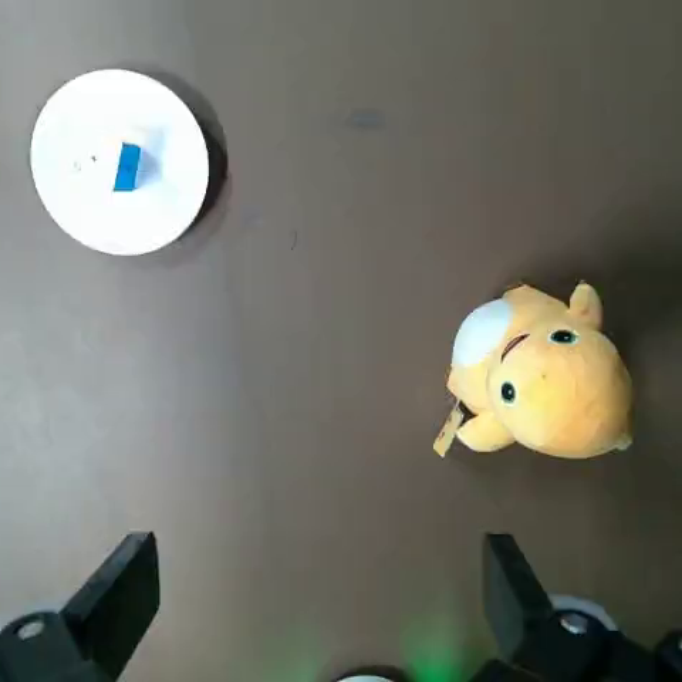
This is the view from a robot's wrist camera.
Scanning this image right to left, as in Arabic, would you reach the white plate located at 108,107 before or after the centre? After
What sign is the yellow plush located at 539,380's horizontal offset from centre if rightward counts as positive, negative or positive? Positive
